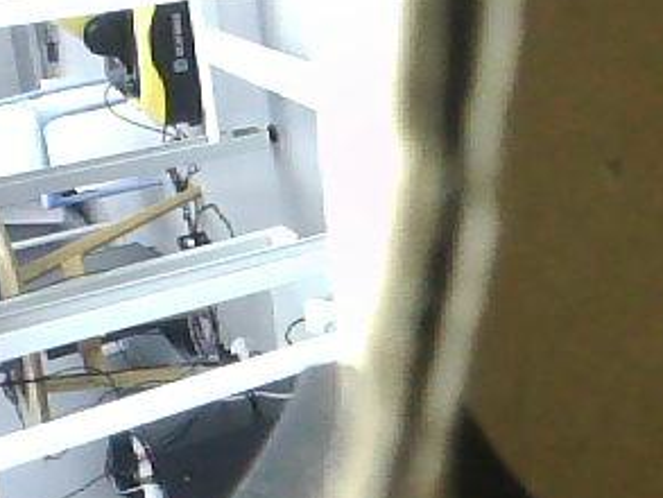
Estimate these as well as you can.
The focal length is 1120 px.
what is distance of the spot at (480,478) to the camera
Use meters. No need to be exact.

0.1 m

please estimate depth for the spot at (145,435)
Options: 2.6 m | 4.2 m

2.6 m

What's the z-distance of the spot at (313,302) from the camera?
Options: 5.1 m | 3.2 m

3.2 m

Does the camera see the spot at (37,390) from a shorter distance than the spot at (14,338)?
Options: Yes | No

No

